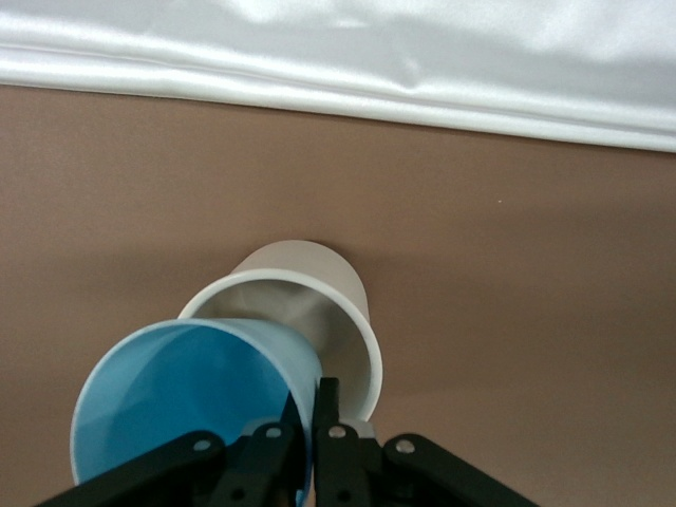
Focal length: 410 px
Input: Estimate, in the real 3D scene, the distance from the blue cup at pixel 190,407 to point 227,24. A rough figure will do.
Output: 20 cm
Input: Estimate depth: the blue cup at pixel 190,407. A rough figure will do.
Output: 18 cm
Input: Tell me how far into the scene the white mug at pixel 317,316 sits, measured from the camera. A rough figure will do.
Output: 24 cm
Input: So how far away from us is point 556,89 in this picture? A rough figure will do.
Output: 23 cm
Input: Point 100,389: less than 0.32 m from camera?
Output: Yep
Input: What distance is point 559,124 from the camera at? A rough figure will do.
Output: 23 cm
